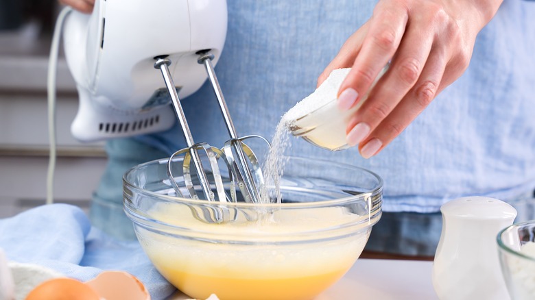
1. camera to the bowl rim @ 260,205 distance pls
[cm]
It's about 71.9 centimeters away.
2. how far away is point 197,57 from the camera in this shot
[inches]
It's about 34.9 inches away.
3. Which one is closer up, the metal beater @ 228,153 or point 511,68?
Pretty sure it's the metal beater @ 228,153.
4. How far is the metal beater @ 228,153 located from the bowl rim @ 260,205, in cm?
9.0 centimeters or so.
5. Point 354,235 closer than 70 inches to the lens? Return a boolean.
true
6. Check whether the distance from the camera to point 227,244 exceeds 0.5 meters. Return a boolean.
true
